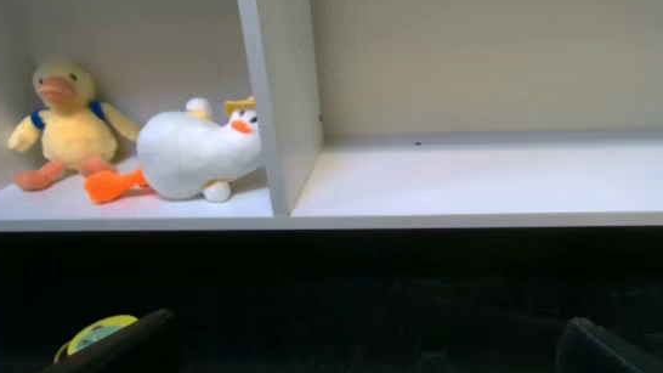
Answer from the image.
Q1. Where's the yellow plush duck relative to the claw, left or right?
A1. Left

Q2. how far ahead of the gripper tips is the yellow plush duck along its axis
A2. Approximately 30.2 centimetres

